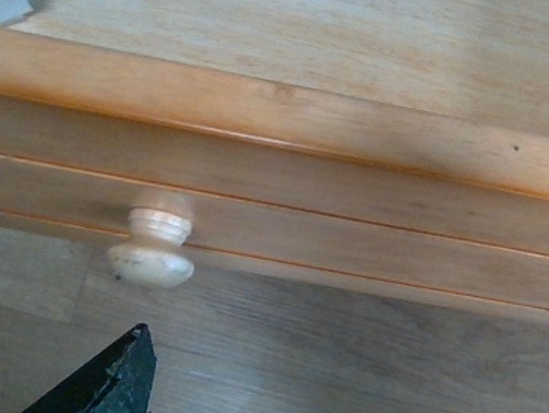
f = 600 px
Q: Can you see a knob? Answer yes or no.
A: Yes.
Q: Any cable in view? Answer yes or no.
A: No.
